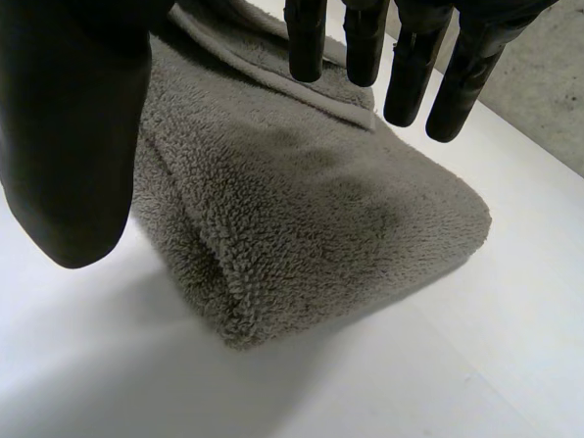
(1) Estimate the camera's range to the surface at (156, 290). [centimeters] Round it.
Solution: 16 cm
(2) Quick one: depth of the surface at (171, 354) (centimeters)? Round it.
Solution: 14 cm
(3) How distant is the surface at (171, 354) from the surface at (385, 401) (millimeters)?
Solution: 89 mm
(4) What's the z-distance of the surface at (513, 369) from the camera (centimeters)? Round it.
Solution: 21 cm
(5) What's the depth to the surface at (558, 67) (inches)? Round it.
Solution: 23 in
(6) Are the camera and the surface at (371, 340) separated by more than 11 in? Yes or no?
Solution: No
